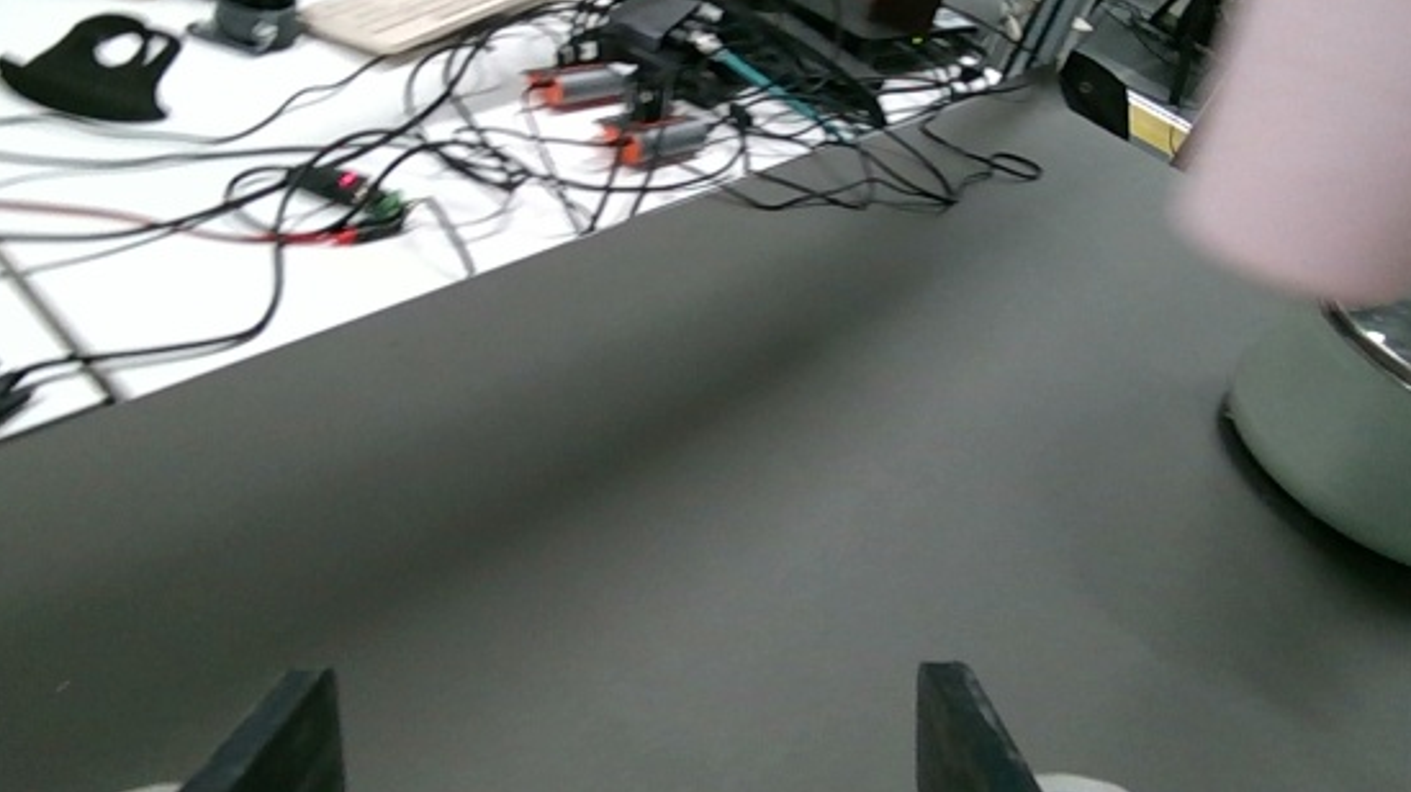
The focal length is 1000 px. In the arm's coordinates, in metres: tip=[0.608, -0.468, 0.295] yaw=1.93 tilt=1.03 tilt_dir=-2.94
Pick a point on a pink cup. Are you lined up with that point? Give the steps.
Pink cup: pixel (1345, 160)
Spot straight below the gripper: below the image
Gap right in the image ≈ 0.148 m
Gap up in the image ≈ 0.118 m
Image right, in the arm's axes = (cos(yaw), sin(yaw)) = (cos(1.93), sin(1.93)) = (-0.352, 0.936)
Image up, in the arm's axes = (-sin(yaw), cos(yaw)) = (-0.936, -0.352)
Move = gap right × image right + gap up × image up = 0.148 × (-0.352, 0.936) + 0.118 × (-0.936, -0.352) = (-0.163, 0.097) m
Target = tip + move = (0.608, -0.468) + (-0.163, 0.097) = (0.445, -0.371) m
Length of the move = √((-0.163)² + 0.097²) = 0.190 m
Lined up (within 0.02 m)? 0.190 ≥ 0.02, so no
